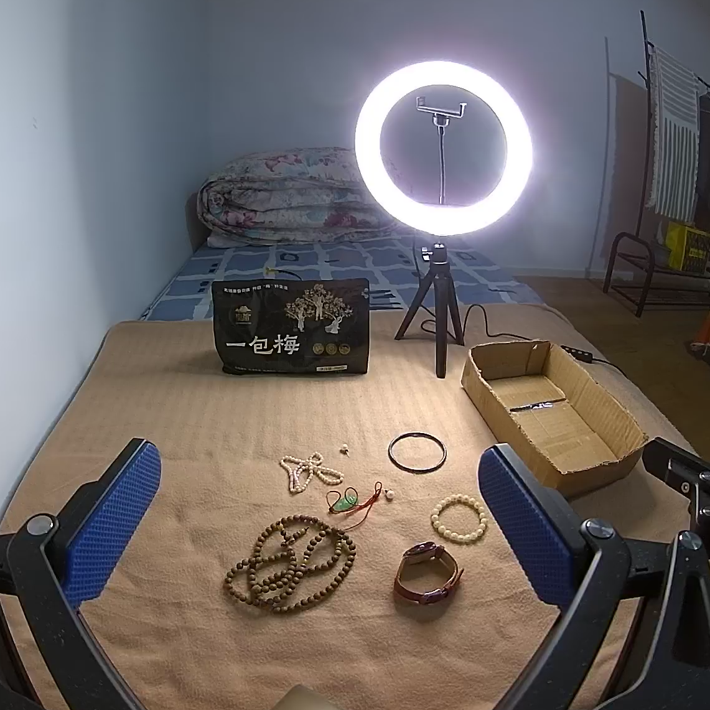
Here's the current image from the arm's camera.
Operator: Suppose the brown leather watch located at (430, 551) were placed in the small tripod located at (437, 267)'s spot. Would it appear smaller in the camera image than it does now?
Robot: Yes.
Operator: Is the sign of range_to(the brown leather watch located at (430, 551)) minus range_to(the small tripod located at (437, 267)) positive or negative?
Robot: Negative.
